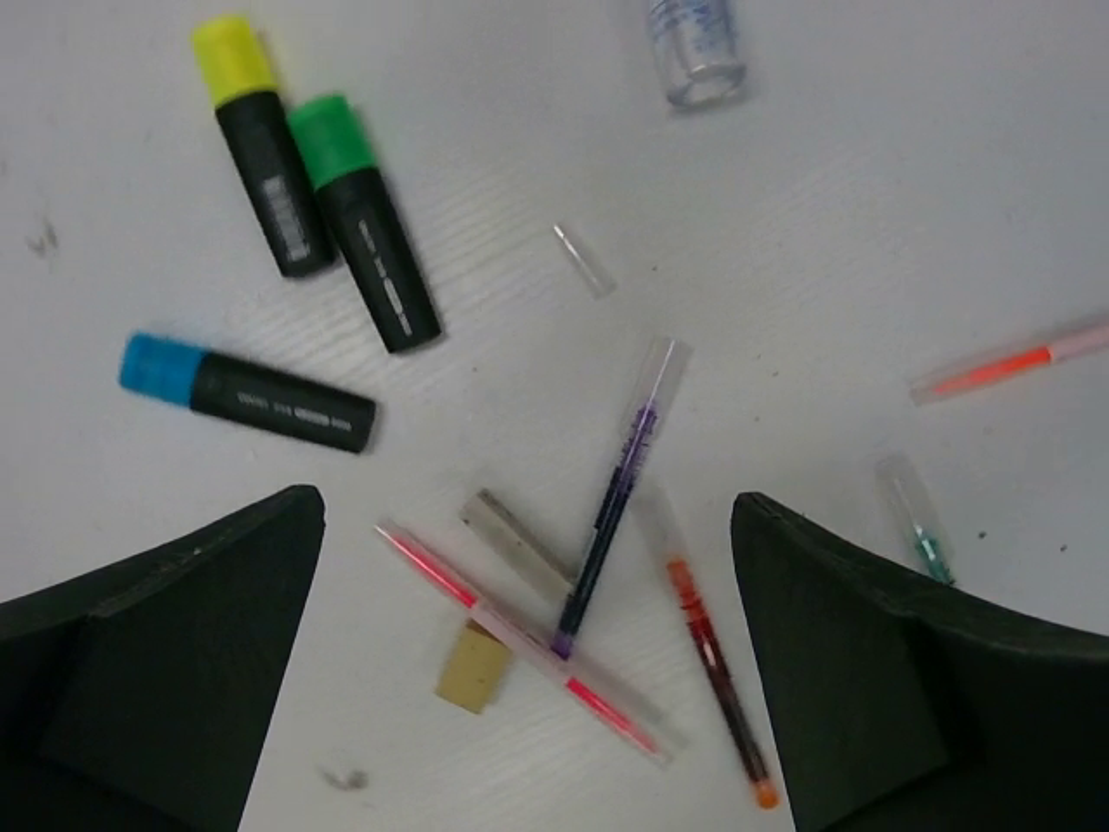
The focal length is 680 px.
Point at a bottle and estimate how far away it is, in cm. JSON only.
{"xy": [699, 61], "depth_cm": 24.6}
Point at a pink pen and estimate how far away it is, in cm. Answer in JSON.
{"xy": [529, 645], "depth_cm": 27.9}
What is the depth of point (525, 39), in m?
0.28
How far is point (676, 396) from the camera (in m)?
0.28
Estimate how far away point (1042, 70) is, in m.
0.26
